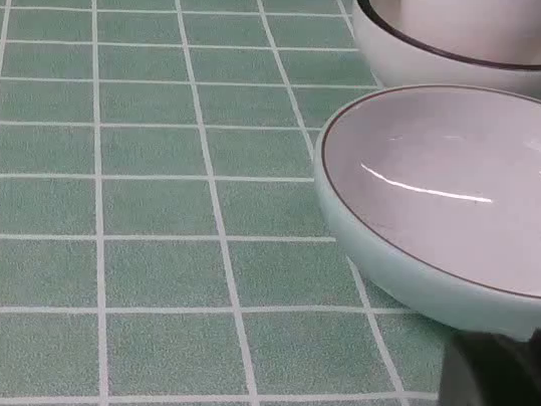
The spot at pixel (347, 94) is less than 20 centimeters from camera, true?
Nope
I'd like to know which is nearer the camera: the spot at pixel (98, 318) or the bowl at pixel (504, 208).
Pretty sure it's the spot at pixel (98, 318).
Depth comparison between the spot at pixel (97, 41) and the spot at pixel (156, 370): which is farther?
The spot at pixel (97, 41), it's more distant.
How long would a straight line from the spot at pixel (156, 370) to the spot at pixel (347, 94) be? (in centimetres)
That's roughly 20.6 centimeters.
